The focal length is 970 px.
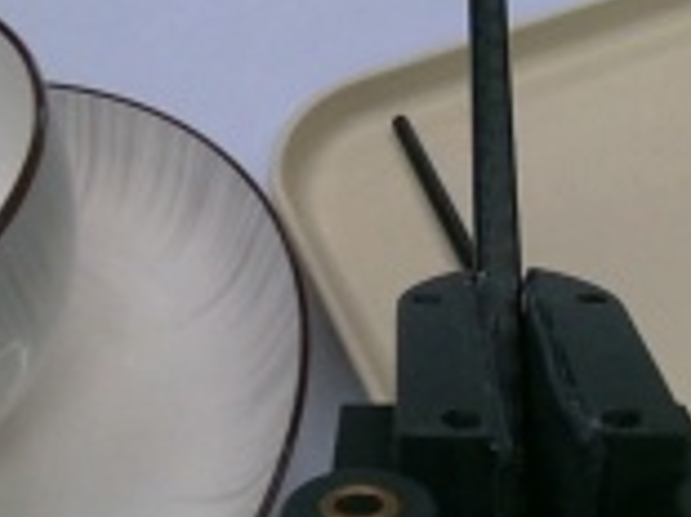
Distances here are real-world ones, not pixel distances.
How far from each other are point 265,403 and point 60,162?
0.191ft

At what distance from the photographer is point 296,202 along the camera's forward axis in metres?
0.24

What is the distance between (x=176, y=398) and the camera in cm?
20.5

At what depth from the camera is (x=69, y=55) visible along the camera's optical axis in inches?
11.83

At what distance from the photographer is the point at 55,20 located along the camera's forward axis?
312 mm

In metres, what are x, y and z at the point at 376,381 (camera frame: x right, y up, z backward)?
(0.007, -0.025, -0.195)

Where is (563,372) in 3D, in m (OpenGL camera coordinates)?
(0.020, -0.010, -0.086)

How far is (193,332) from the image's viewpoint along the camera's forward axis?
214 millimetres

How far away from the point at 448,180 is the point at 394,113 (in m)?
0.03

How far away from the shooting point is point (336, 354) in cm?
21.7

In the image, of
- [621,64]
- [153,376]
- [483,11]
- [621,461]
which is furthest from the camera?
[621,64]

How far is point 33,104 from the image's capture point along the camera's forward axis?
171mm

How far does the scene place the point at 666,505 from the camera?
0.07 metres

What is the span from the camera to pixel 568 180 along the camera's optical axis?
24.3 cm

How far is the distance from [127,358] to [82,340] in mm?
11

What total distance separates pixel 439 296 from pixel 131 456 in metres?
0.12

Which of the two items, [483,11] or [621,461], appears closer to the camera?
[621,461]

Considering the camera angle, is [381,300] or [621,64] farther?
[621,64]

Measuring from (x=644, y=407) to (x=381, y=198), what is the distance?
0.17 meters

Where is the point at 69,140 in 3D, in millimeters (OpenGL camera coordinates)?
(-66, 28, -236)

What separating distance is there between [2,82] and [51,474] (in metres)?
0.08

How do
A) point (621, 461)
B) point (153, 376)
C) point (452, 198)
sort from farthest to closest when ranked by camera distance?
point (452, 198), point (153, 376), point (621, 461)

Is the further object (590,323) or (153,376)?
(153,376)
